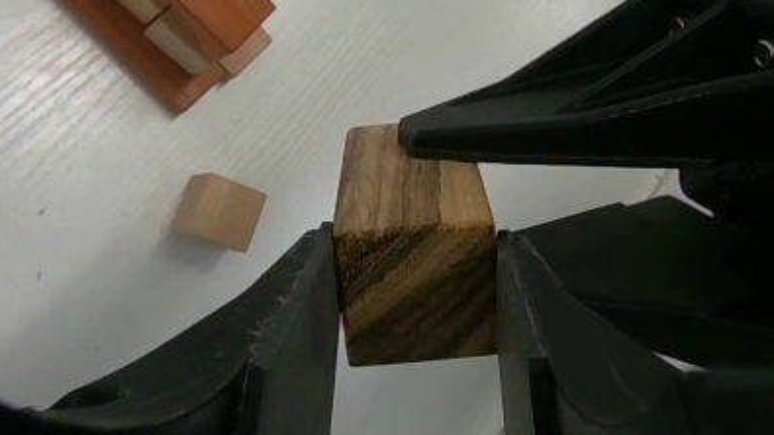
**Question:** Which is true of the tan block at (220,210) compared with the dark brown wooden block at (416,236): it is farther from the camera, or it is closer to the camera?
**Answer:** farther

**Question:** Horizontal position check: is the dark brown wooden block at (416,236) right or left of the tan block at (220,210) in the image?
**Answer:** right

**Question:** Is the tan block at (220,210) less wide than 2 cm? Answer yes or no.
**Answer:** No.

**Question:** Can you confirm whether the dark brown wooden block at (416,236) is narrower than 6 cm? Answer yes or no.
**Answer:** Yes.

